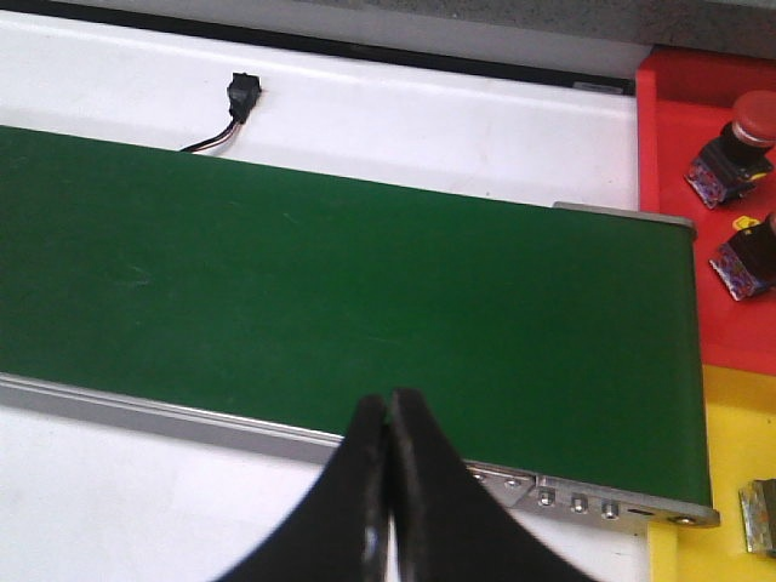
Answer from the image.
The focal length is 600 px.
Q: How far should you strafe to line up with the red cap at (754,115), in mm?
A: right: 216 mm
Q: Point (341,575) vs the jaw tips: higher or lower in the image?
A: lower
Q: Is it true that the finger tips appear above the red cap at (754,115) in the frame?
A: no
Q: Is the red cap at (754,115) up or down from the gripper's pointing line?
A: up
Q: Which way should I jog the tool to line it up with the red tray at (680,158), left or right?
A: right
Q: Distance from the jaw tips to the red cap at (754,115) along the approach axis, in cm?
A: about 27.4 cm
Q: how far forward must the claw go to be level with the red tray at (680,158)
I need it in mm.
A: about 346 mm
